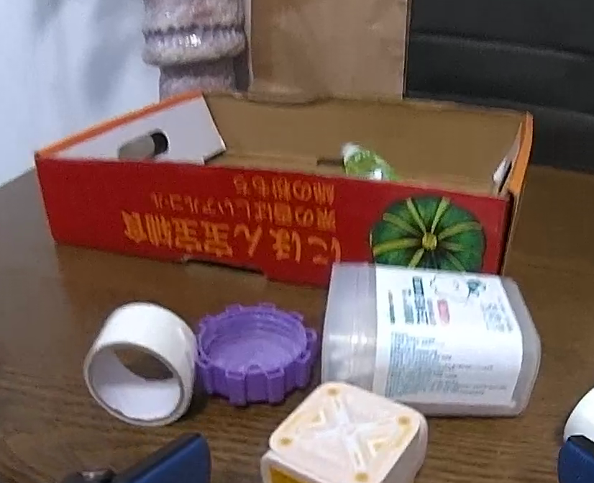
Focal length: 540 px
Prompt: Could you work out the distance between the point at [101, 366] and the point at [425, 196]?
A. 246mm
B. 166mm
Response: B

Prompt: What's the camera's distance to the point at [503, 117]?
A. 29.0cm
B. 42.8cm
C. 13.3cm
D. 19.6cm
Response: B

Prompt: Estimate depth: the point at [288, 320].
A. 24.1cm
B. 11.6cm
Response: A

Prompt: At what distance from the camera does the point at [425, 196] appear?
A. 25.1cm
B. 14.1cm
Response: A

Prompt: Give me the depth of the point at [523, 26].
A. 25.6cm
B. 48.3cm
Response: B

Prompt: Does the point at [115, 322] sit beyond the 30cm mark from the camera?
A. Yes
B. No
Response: B

